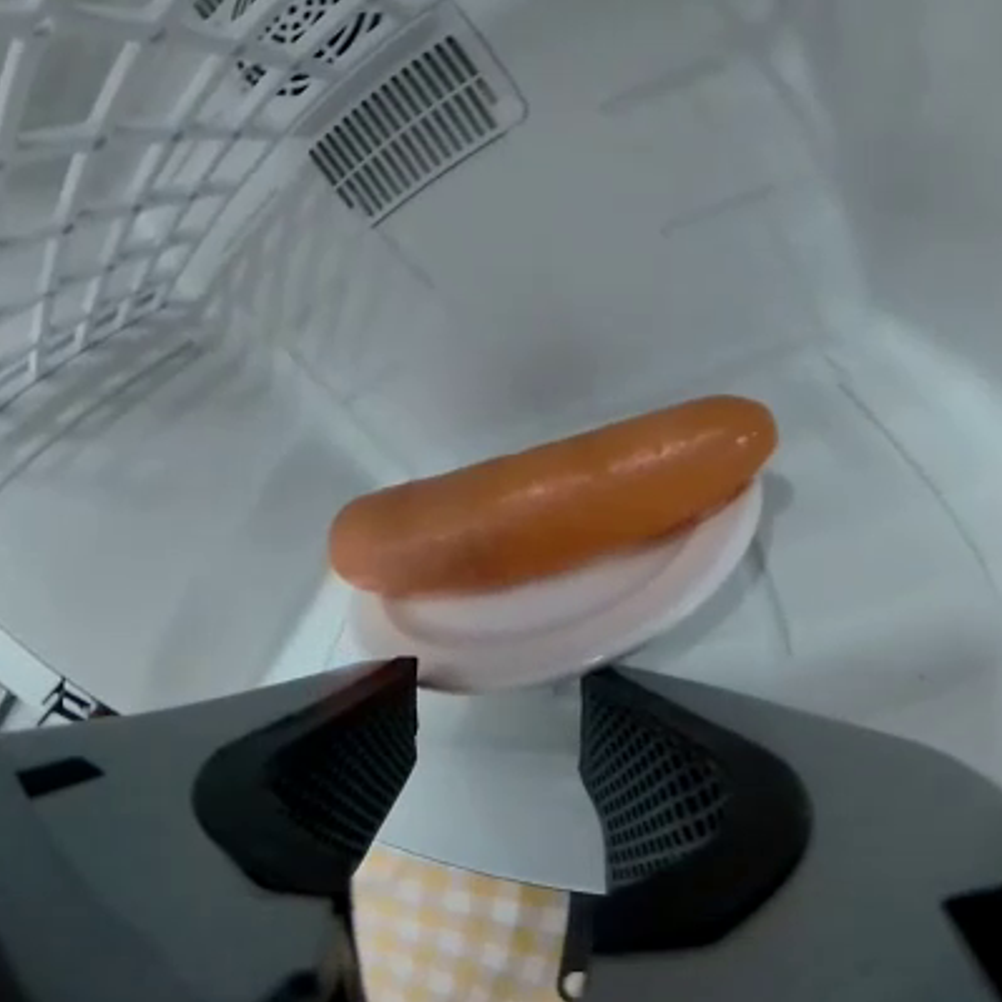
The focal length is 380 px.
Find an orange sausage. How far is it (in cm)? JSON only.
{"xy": [546, 511], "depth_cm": 11.4}
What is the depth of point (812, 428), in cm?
12.0
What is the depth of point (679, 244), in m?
0.133
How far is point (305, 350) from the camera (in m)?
0.195
